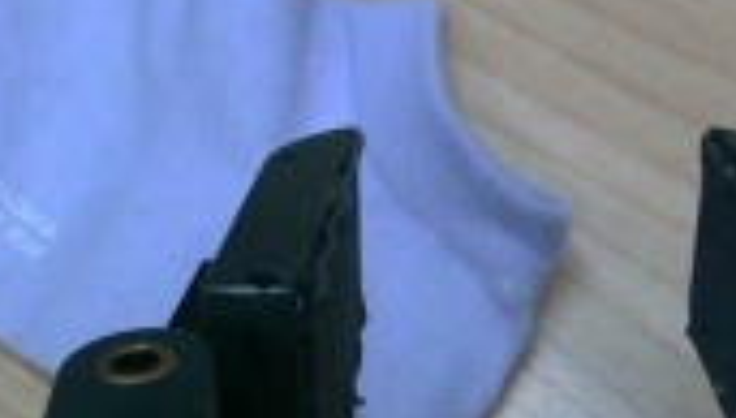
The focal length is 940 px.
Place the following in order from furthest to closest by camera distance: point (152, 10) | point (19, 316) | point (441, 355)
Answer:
point (152, 10)
point (19, 316)
point (441, 355)

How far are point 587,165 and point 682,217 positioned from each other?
0.018 m

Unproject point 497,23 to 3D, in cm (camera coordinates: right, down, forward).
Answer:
(2.4, -3.5, 17.1)

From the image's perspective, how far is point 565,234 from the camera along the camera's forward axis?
148 mm

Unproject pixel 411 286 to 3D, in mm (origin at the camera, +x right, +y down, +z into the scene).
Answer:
(7, 12, 143)

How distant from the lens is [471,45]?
0.559 ft

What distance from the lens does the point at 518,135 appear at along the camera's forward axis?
159mm

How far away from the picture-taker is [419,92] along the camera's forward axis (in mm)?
157

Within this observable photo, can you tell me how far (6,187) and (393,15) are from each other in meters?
0.076

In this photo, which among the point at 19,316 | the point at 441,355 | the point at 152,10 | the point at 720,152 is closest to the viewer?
the point at 720,152

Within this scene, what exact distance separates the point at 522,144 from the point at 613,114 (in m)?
0.016

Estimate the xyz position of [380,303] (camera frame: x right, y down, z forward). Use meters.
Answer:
(0.002, 0.014, 0.142)

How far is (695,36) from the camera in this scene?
0.527 ft

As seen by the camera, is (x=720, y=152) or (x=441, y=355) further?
(x=441, y=355)

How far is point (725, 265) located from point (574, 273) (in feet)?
0.176

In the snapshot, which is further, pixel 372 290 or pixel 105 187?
pixel 105 187

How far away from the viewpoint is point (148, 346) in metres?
0.072

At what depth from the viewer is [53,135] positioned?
17.6 centimetres

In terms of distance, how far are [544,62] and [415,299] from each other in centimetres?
5.2

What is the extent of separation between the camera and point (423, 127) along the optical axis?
0.152m

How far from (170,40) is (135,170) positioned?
25 millimetres

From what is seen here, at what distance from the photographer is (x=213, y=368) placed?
70 mm

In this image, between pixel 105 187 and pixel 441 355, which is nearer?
pixel 441 355
